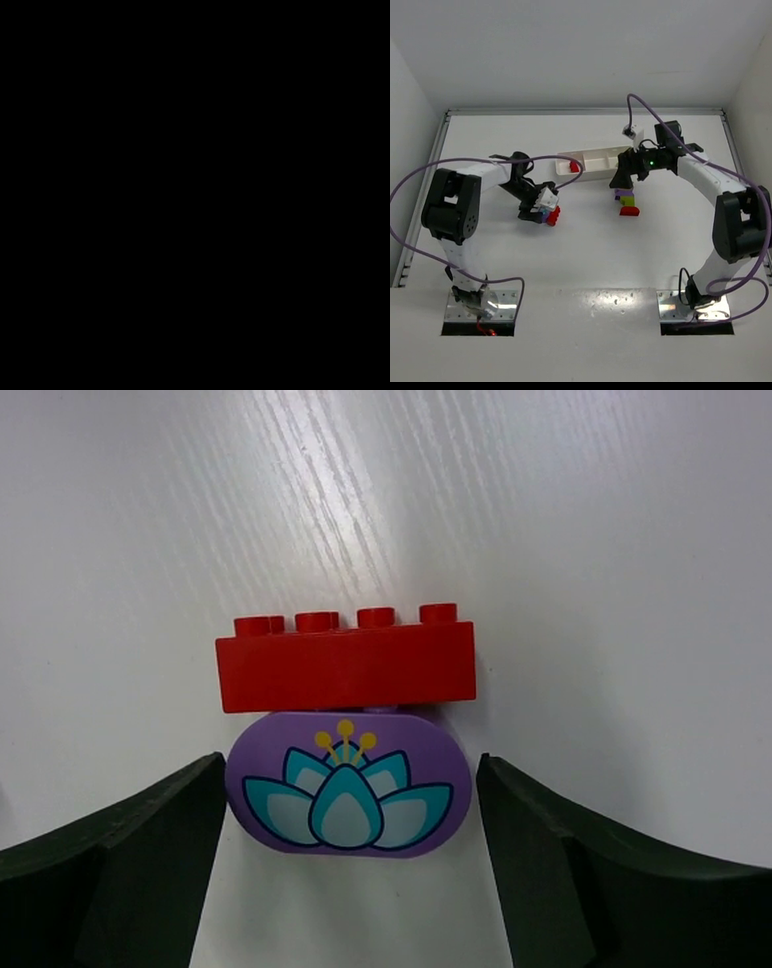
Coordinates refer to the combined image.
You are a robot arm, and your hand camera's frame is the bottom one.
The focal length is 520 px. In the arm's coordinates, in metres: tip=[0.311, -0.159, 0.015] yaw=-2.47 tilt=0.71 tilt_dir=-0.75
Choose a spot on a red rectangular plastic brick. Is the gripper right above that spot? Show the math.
Red rectangular plastic brick: pixel (344, 665)
Going straight down, the gripper lands at: (351, 771)
Gap right in the picture ≈ 0.002 m
Gap up in the picture ≈ 0.032 m
Picture right, in the arm's axes = (cos(yaw), sin(yaw)) = (cos(-2.47), sin(-2.47)) = (-0.783, -0.622)
Picture up, in the arm's axes = (-sin(yaw), cos(yaw)) = (0.622, -0.783)
Move = gap right · picture right + gap up · picture up = 0.002 · (-0.783, -0.622) + 0.032 · (0.622, -0.783) = (0.018, -0.026) m
Target = tip + move = (0.311, -0.159) + (0.018, -0.026) = (0.329, -0.185) m
Distance to move = √(0.018² + (-0.026)²) = 0.032 m
Lined up (within 0.02 m)? 0.032 ≥ 0.02, so no
